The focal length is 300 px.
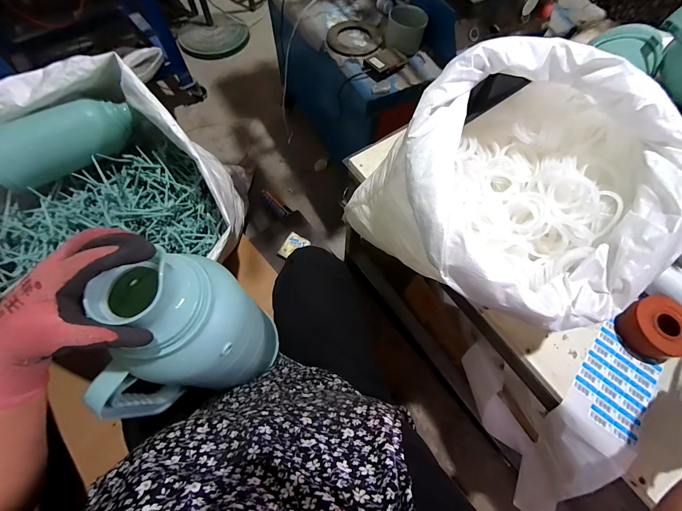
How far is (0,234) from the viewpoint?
2.619 feet

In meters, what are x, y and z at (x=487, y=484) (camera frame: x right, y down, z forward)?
(0.397, 0.621, 0.820)

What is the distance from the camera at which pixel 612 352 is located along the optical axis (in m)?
0.52

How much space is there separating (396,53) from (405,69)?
45 millimetres

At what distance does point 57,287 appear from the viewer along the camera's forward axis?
9.61 inches

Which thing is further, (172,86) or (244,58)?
(244,58)

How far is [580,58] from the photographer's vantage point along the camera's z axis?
37.5cm

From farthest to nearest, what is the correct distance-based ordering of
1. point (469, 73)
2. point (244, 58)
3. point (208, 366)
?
point (244, 58), point (469, 73), point (208, 366)

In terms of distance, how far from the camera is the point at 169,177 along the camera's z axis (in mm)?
871

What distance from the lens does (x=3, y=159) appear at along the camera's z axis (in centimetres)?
73.0

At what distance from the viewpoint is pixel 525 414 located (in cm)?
70.3

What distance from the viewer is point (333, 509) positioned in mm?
209

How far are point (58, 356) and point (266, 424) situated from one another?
777mm

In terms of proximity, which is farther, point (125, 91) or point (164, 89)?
point (164, 89)

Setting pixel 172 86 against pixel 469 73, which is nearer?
pixel 469 73

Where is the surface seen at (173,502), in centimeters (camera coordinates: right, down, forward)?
(-11.7, 17.3, 21.1)

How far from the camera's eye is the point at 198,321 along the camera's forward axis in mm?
304

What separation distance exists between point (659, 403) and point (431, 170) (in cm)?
55.4

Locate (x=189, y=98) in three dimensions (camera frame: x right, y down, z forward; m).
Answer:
(-0.754, -0.784, 1.503)

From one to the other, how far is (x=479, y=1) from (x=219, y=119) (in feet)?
3.94

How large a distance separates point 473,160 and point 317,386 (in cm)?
42.1

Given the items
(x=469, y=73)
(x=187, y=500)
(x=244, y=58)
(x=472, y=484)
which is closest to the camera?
(x=187, y=500)

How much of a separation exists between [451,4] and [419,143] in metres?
0.60
